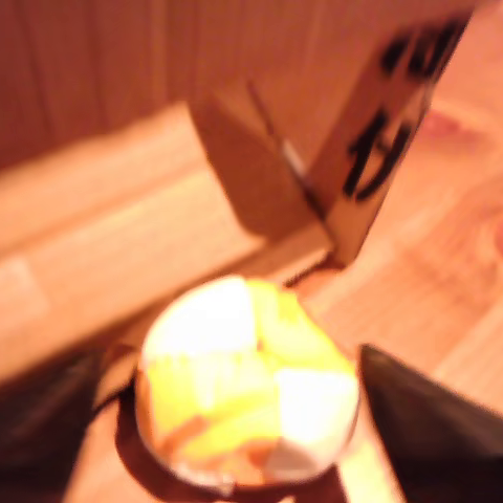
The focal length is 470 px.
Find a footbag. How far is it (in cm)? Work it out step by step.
Location: (247, 383)
Edges: (163, 463), (316, 327)
Apparent size = √((316 - 163)² + (463 - 327)²) = 205 px
True size ≈ 4.9 cm
Depth = focal length · true size / apparent size = 470 · 4.9 / 205 = 11.2 cm
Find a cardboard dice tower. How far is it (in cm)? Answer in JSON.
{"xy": [374, 116], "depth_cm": 14.5}
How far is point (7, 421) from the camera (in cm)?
8.8
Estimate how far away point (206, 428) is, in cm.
10.5
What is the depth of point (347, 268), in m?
0.19
